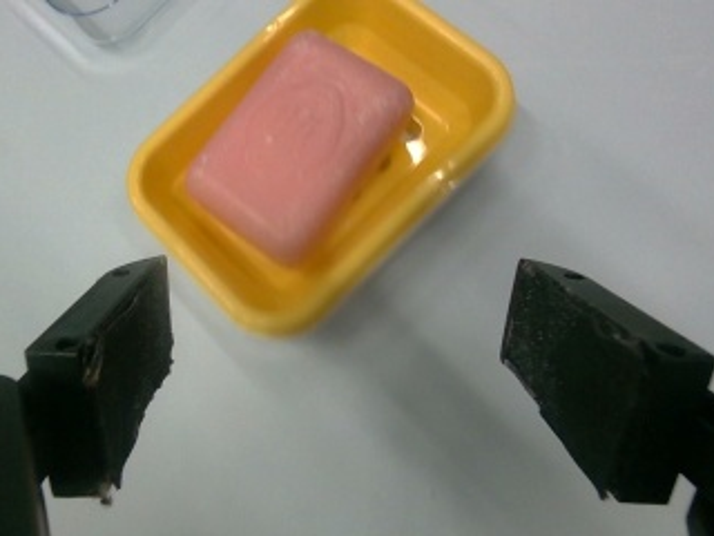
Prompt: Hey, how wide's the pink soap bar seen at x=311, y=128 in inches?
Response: Looks like 2.0 inches.

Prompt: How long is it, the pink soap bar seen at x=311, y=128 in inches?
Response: Around 3.1 inches, longest side.

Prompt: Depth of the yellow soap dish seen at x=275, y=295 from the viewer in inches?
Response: It's about 7.0 inches away.

